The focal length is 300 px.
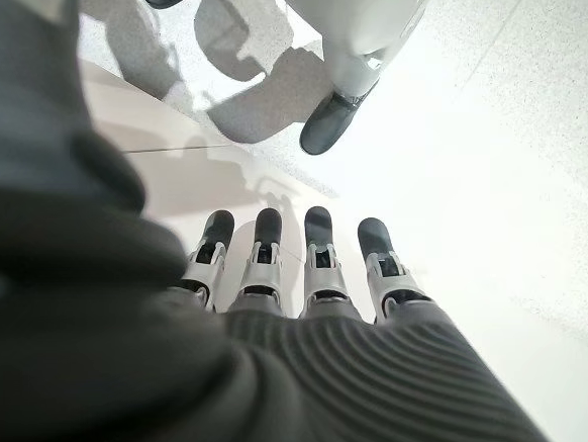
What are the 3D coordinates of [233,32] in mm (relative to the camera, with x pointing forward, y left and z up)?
(530, 107, 332)

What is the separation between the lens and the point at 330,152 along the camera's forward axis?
0.577 meters

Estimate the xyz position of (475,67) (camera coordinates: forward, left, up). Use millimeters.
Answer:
(542, -307, 262)

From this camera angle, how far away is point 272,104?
557 mm

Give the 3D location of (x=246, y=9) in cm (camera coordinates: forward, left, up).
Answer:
(52.3, 8.4, 36.6)

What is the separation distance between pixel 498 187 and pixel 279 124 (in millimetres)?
419

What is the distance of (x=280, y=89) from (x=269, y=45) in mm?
75

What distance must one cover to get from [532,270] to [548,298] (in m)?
0.066

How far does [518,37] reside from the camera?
53.0 cm

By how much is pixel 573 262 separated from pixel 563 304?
8.5cm

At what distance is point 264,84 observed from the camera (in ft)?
1.800

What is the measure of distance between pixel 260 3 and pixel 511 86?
454 millimetres

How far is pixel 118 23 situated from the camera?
52.3 cm

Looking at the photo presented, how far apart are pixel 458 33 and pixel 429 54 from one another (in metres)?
0.052

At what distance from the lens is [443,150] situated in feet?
1.878

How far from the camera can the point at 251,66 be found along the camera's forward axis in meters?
0.542

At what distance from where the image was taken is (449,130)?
0.565 meters

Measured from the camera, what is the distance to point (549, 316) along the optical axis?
0.618m
